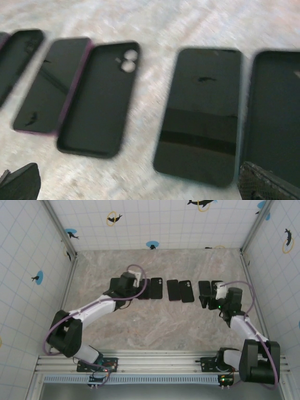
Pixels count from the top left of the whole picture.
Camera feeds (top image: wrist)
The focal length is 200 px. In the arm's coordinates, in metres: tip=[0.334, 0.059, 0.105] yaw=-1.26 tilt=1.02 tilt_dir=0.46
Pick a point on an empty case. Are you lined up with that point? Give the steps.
Empty case: at (99, 99)
Going straight down, the gripper lands at: (165, 196)
Error right in the picture ~ -0.069 m
Error up in the picture ~ 0.105 m
Picture right, in the arm's axes = (cos(yaw), sin(yaw)) = (cos(-1.26), sin(-1.26)) = (0.306, -0.952)
Picture up, in the arm's axes = (-sin(yaw), cos(yaw)) = (0.952, 0.306)
Move = error right * picture right + error up * picture up = -0.069 * (0.306, -0.952) + 0.105 * (0.952, 0.306) = (0.079, 0.098) m
Target = tip + move = (0.334, 0.059) + (0.079, 0.098) = (0.413, 0.157) m
Distance to move = sqrt(0.079**2 + 0.098**2) = 0.126 m
Lined up (within 0.02 m)? 0.126 >= 0.02, so no
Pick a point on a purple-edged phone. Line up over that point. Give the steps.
Purple-edged phone: at (50, 83)
Going straight down, the gripper lands at: (165, 196)
Error right in the picture ~ -0.139 m
Error up in the picture ~ 0.135 m
Picture right, in the arm's axes = (cos(yaw), sin(yaw)) = (cos(-1.26), sin(-1.26)) = (0.306, -0.952)
Picture up, in the arm's axes = (-sin(yaw), cos(yaw)) = (0.952, 0.306)
Move = error right * picture right + error up * picture up = -0.139 * (0.306, -0.952) + 0.135 * (0.952, 0.306) = (0.086, 0.174) m
Target = tip + move = (0.334, 0.059) + (0.086, 0.174) = (0.420, 0.233) m
Distance to move = sqrt(0.086**2 + 0.174**2) = 0.194 m
Lined up before moving (within 0.02 m)? 0.194 >= 0.02, so no
